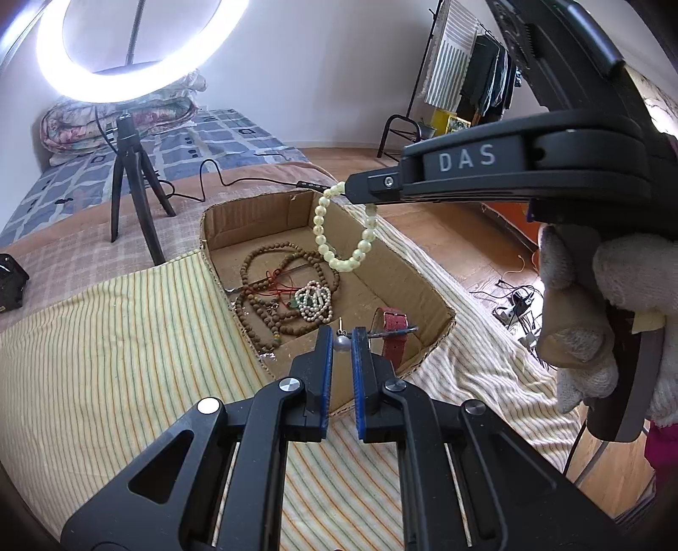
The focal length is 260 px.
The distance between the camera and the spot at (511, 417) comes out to 8.2 in.
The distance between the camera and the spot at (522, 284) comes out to 39.8 in.
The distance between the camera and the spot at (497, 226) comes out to 55.9 in.
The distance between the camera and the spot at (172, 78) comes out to 7.4 in.
